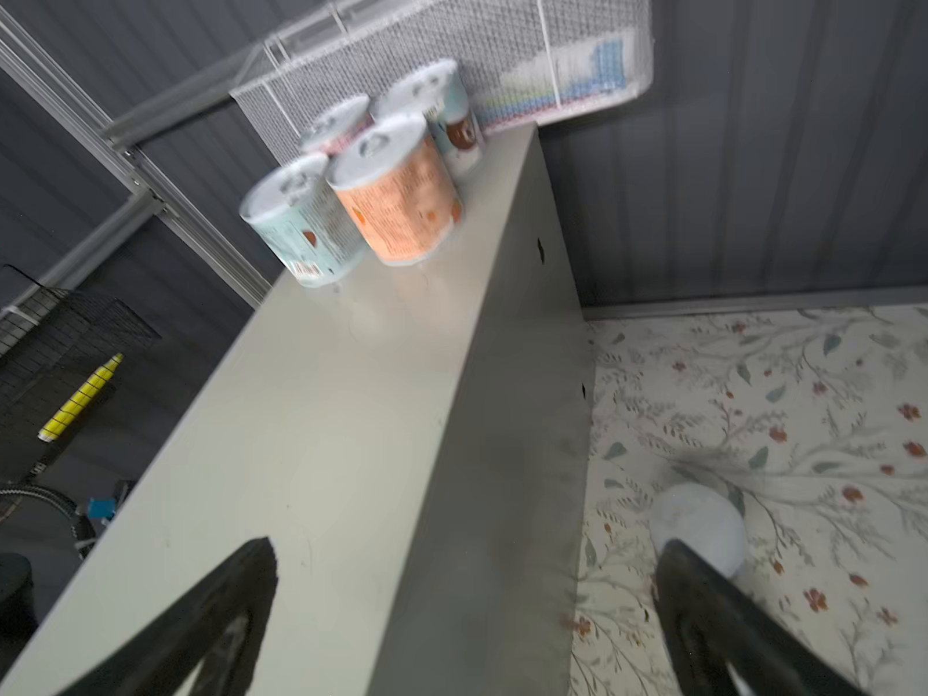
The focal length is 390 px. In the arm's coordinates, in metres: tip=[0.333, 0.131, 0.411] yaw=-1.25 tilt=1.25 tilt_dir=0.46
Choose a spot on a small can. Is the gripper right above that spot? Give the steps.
Small can: at (391, 182)
Where the gripper would land: (620, 688)
Error right in the image ≈ -0.042 m
Error up in the image ≈ 0.199 m
Image right, in the arm's axes = (cos(yaw), sin(yaw)) = (cos(-1.25), sin(-1.25)) = (0.315, -0.949)
Image up, in the arm's axes = (-sin(yaw), cos(yaw)) = (0.949, 0.315)
Move = error right × image right + error up × image up = -0.042 × (0.315, -0.949) + 0.199 × (0.949, 0.315) = (0.176, 0.103) m
Target = tip + move = (0.333, 0.131) + (0.176, 0.103) = (0.509, 0.234) m
Distance to move = √(0.176² + 0.103²) = 0.204 m
Lined up (within 0.02 m)? 0.204 ≥ 0.02, so no
